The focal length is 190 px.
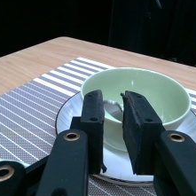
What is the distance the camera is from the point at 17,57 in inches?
18.86

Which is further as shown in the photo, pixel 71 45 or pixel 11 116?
pixel 71 45

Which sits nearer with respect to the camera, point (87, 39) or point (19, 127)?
point (19, 127)

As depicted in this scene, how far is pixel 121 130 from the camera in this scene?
0.583 feet

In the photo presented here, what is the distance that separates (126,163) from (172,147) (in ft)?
0.53

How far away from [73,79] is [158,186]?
33.7 centimetres

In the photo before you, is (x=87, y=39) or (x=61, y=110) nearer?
(x=61, y=110)

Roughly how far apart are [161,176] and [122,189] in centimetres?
13.9

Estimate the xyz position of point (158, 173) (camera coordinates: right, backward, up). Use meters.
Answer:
(0.024, -0.075, -0.030)

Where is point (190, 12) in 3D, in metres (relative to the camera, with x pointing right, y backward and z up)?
(0.839, -1.760, 0.775)

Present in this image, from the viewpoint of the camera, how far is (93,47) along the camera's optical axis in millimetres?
552

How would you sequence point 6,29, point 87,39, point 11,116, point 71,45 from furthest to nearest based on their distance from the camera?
point 87,39 → point 6,29 → point 71,45 → point 11,116

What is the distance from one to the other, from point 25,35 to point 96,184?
117.5 centimetres

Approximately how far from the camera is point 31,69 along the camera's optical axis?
0.43 m

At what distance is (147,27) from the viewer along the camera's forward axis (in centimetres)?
150.1

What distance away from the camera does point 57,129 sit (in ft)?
0.74

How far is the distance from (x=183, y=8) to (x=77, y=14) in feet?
3.36

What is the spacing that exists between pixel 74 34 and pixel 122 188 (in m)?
1.39

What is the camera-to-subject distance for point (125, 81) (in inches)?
10.58

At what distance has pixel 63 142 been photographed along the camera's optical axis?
6.8 centimetres

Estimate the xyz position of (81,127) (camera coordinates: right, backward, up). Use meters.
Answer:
(-0.007, -0.077, -0.012)

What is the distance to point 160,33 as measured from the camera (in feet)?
5.73

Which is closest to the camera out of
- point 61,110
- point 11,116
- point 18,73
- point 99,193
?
point 99,193
